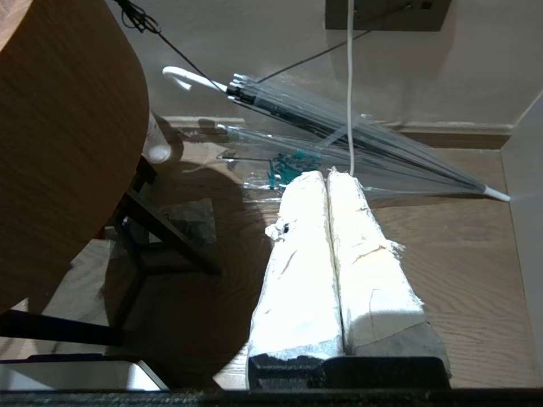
From where the picture was taken, the point at (230, 171) is about 85 cm away.
Between the point at (231, 196) and the point at (292, 66), the distance is 31 cm.
The distance between the lens and the point at (231, 196) is 83 cm.
The depth of the point at (292, 66) is 65 cm.
Seen from the camera, the point at (59, 150) lies at a depth of 26 cm.
The camera is separated from the point at (192, 124) by 85 cm.
